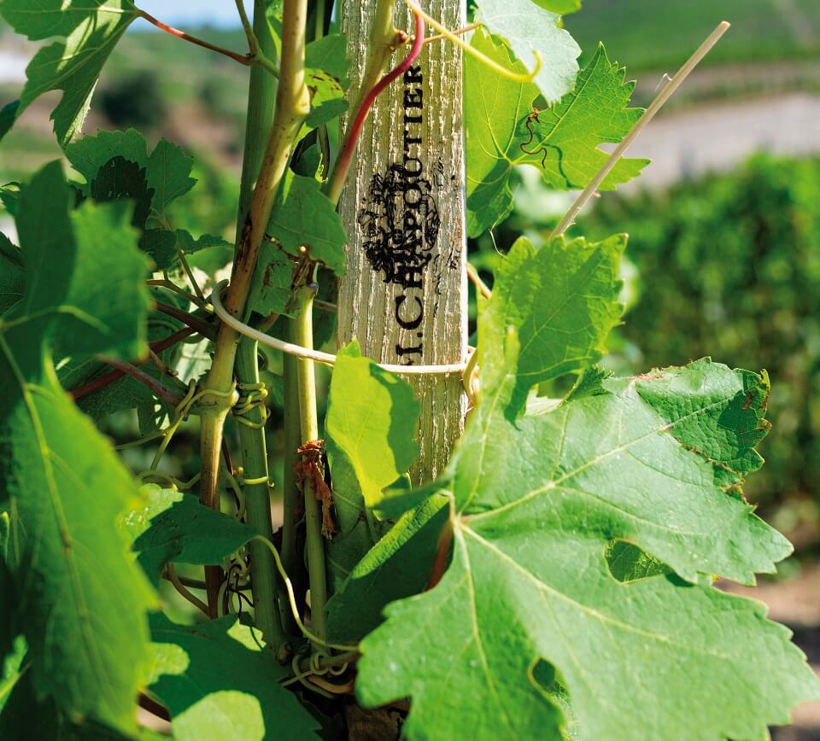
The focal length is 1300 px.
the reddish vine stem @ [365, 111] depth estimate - 19.3 inches
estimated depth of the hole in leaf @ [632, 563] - 20.9 inches
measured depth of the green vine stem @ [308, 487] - 20.4 inches
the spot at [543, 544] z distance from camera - 18.3 inches
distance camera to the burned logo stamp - 20.4 inches
